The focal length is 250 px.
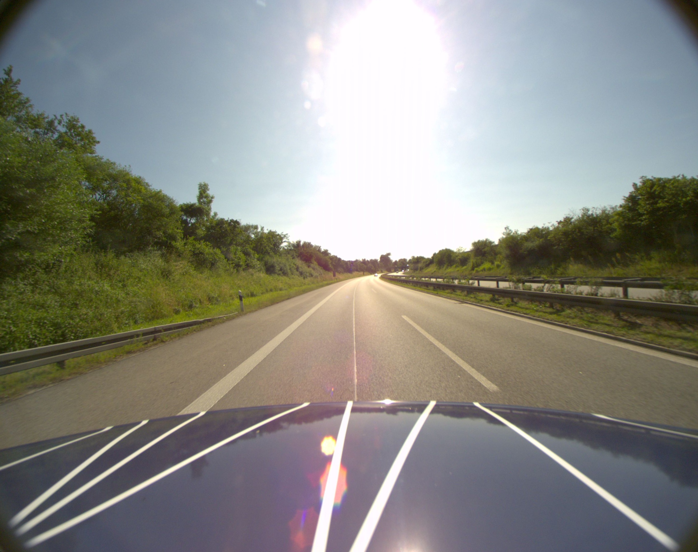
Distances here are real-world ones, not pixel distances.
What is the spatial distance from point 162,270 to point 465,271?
5475 cm

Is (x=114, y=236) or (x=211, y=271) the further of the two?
(x=211, y=271)

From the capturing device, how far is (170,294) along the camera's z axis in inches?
475

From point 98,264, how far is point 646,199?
1547 inches

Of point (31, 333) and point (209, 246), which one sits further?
point (209, 246)

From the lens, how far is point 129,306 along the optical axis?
10.1 meters

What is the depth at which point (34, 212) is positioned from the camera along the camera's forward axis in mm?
8193

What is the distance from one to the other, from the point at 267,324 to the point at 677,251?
29148 millimetres

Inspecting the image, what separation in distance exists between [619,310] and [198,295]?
1725 centimetres

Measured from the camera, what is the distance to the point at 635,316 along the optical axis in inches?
209

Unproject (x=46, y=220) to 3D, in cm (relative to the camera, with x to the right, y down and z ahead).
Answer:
(-1073, -203, 865)

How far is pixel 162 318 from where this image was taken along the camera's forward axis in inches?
422

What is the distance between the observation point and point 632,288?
6486mm

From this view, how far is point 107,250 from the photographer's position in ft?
39.5

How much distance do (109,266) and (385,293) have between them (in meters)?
17.3

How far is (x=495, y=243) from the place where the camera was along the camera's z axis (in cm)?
5098

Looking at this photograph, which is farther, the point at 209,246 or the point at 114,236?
the point at 209,246

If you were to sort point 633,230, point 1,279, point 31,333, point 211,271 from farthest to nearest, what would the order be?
1. point 633,230
2. point 211,271
3. point 1,279
4. point 31,333

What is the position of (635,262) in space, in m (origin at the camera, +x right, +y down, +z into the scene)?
(24.78, -1.43, 21.33)

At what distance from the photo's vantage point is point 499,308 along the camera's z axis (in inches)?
389

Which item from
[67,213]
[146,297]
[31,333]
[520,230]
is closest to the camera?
[31,333]

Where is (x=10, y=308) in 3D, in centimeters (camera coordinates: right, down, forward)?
(-967, 84, 697)

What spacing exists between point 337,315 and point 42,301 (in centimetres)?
946
